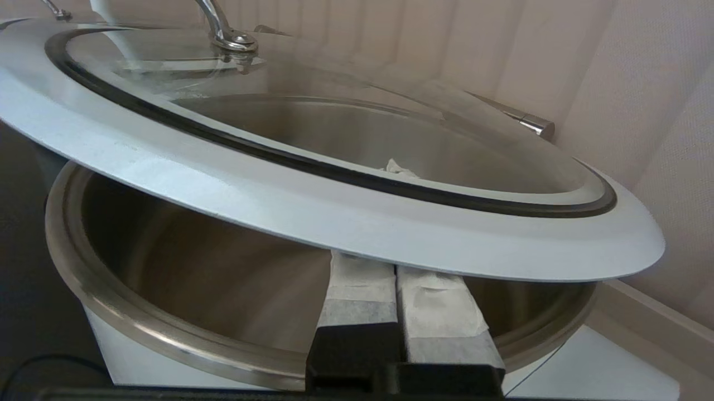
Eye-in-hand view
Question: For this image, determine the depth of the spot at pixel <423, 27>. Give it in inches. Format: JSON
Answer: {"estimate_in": 16.8}

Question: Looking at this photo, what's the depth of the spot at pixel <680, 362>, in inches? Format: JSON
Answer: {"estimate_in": 11.3}

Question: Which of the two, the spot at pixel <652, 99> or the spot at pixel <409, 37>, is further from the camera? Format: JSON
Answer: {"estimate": "spot at pixel <409, 37>"}

